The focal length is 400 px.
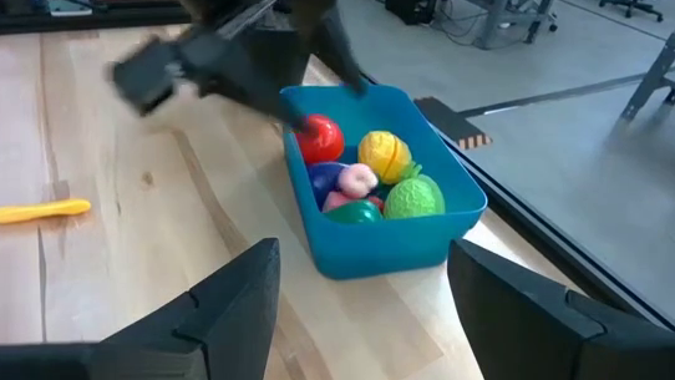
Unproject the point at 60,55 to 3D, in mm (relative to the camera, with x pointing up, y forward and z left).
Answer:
(170, 505, 351)

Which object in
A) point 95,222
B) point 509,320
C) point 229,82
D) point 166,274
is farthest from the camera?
point 95,222

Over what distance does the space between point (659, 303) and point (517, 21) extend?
8.170ft

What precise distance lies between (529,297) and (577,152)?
2.375m

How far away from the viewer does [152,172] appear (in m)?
0.362

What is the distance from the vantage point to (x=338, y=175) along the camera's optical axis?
0.345 m

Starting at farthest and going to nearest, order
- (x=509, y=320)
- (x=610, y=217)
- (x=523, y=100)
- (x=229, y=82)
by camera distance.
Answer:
(x=523, y=100), (x=610, y=217), (x=229, y=82), (x=509, y=320)

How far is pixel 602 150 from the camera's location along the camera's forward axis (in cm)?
214.9

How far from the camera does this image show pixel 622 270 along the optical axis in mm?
1515

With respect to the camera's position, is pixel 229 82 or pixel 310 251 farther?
pixel 310 251

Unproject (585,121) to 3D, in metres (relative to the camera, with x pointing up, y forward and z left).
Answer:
(0.403, 2.367, -1.460)

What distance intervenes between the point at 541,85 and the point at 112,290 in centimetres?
294.3

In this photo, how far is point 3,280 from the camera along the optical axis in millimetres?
263

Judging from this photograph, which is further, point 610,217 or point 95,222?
point 610,217

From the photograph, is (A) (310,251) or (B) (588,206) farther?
(B) (588,206)

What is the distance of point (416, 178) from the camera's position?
334 mm

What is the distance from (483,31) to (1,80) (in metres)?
3.210

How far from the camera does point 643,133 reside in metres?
2.318

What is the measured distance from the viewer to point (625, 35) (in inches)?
143.86

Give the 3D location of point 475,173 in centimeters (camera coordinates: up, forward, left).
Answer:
(1.6, 39.3, -13.3)

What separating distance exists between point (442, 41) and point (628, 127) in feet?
4.558

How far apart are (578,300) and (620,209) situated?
2103mm

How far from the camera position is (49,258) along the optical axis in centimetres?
28.1
